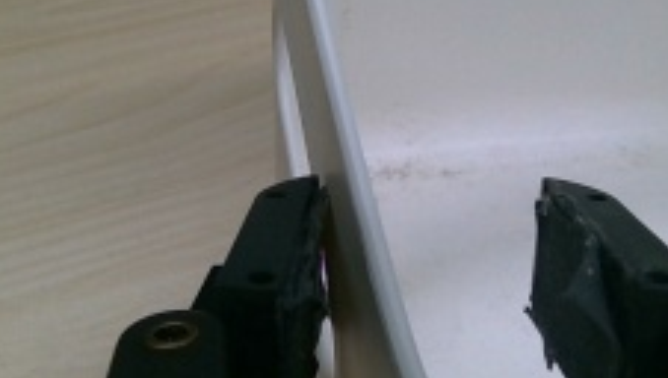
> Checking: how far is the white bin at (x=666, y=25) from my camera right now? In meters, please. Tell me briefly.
Along the camera's viewing axis, the white bin at (x=666, y=25) is 0.248 meters out.
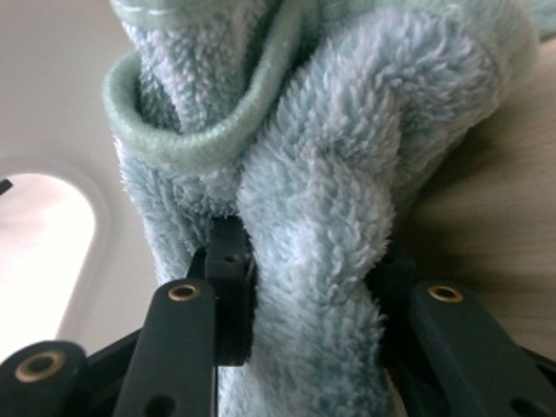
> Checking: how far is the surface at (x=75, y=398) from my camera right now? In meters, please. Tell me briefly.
Along the camera's viewing axis, the surface at (x=75, y=398) is 0.052 meters out.
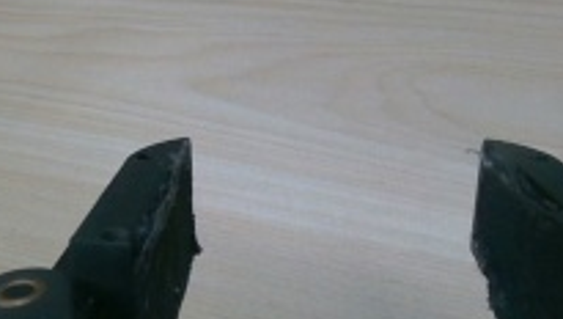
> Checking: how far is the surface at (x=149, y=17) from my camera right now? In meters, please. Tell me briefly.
Along the camera's viewing axis, the surface at (x=149, y=17) is 0.276 meters out.
